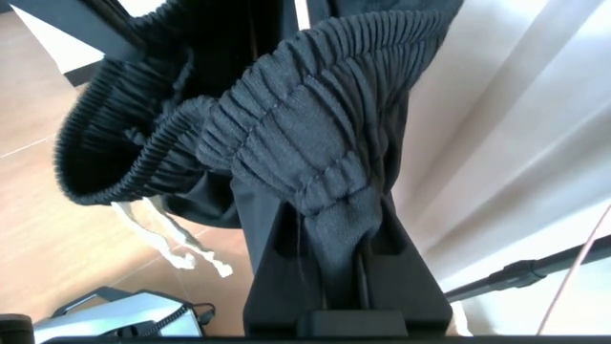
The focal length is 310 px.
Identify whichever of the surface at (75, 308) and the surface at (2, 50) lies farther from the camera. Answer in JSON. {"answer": "surface at (2, 50)"}
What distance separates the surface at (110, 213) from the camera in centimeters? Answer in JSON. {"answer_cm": 125.9}
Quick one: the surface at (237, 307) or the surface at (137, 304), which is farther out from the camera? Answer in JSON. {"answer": "surface at (237, 307)"}
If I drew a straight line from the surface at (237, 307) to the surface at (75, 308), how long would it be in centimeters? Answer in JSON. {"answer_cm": 50.1}
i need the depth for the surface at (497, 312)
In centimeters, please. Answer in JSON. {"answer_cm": 95.2}
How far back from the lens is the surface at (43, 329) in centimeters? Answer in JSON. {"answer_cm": 81.8}
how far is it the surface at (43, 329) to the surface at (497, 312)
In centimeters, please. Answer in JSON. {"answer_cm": 132.8}
